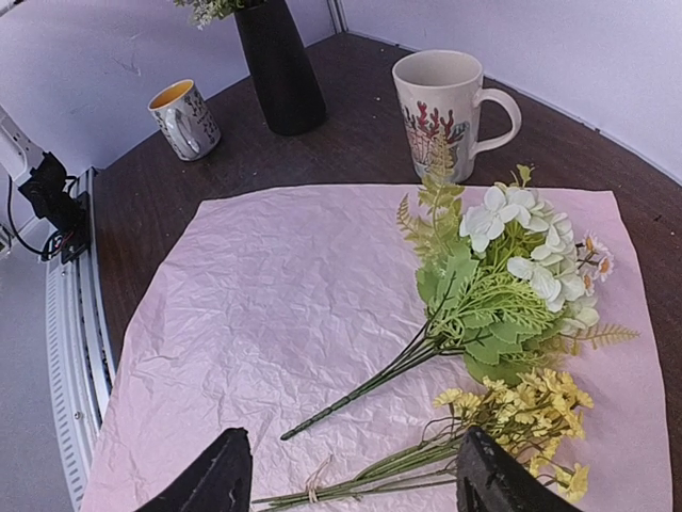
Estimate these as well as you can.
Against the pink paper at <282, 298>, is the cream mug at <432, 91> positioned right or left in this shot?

right

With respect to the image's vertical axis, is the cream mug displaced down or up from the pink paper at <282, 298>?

up

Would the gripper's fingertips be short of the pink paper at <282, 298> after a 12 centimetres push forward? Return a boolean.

true

